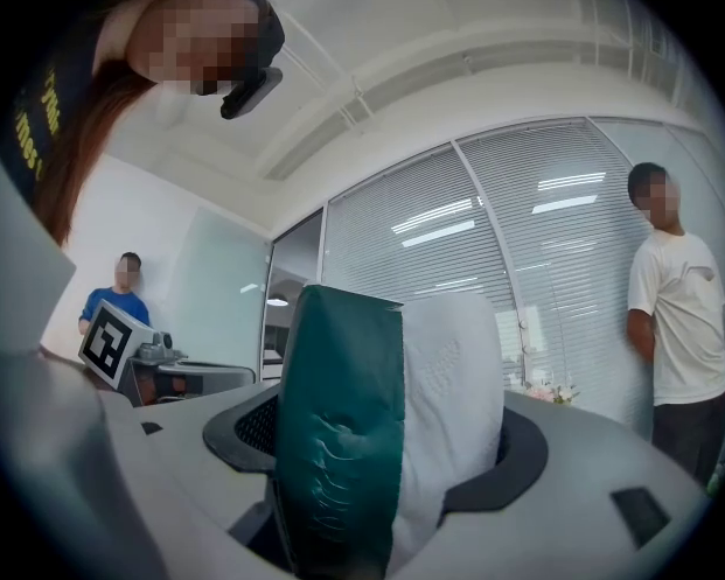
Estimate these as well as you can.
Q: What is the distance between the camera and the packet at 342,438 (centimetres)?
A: roughly 6.3 centimetres
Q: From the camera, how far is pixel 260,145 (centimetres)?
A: roughly 167.8 centimetres
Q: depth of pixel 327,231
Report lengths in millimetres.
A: roughly 1320 millimetres
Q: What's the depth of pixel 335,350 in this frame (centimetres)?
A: roughly 7.3 centimetres
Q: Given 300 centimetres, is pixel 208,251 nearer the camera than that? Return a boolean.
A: true
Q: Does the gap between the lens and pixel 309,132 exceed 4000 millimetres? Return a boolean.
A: false
